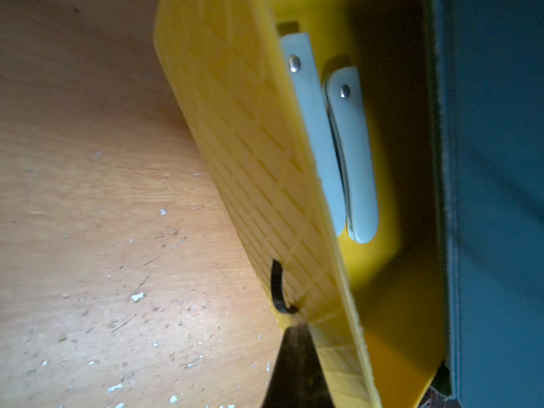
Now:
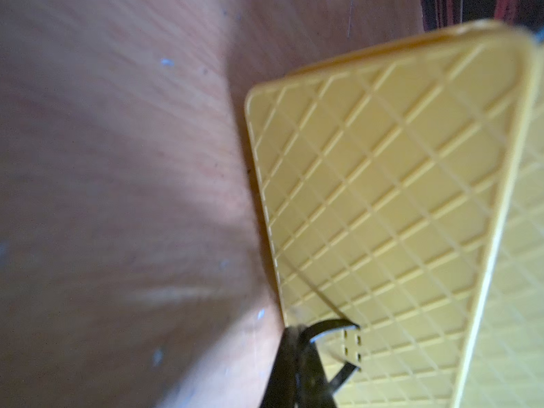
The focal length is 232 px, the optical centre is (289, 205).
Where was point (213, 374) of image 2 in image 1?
[191, 233]
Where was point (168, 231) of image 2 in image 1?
[152, 149]
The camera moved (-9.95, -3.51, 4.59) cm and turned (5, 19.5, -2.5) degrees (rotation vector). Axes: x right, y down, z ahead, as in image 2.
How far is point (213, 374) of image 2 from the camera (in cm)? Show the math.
Match in image 1: (191, 233)
Lens distortion: small, but non-square pixels can throw off triangulation
Estimated depth: about 9.4 cm
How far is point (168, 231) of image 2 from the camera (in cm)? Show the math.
Match in image 1: (152, 149)
Lens distortion: small
With the camera's turn undone = (152, 149) rotated by (-5, -19.5, 2.5) degrees = (21, 146)
Parallax in x = 21 - 168 = -147 px
Pixels from centre = 21 - 289 = -268 px
Depth = (focal length * move right - pixels from centre * move ahead) / parallax = (232 * (-9.95) - (-268) * 4.59) / (-147) = (-2308.4 - (-1230.12)) / (-147) = -1078.28 / (-147) = 7.3 cm
